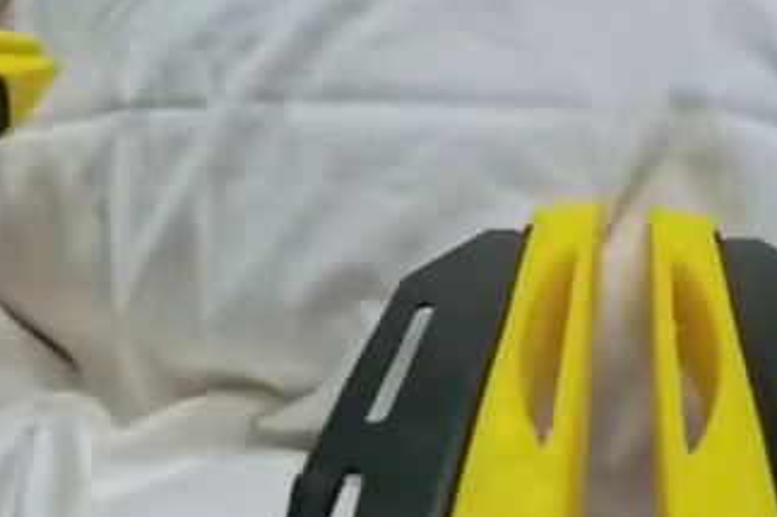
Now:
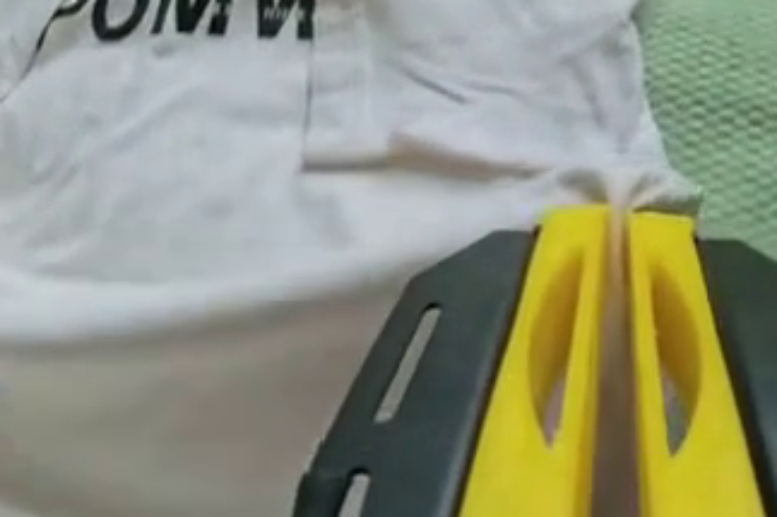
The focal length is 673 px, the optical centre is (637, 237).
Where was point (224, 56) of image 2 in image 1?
out of view
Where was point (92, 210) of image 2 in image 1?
[180, 28]
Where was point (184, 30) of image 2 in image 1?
out of view
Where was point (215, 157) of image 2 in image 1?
out of view
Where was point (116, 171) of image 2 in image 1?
out of view
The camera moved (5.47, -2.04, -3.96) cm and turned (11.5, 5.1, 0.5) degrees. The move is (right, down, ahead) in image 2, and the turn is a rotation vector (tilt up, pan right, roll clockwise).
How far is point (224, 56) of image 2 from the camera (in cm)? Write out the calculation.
In image 1: out of view, so can't triangulate
Depth: about 27.0 cm
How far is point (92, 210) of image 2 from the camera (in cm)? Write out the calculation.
In image 1: (180, 28)
Lens distortion: too large to triangulate
Depth: about 23.0 cm
